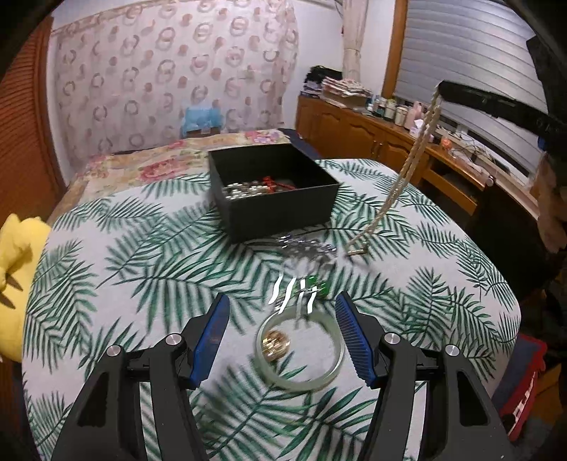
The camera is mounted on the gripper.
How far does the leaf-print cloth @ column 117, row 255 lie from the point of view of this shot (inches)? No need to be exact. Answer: 8 in.
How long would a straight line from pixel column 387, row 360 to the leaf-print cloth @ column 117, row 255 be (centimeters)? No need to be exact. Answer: 26 cm.
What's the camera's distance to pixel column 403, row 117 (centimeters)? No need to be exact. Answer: 128 cm.
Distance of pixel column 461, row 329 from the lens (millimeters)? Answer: 172 mm.
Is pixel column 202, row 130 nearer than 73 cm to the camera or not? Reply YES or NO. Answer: NO.
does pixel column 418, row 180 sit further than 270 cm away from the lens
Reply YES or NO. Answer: NO.
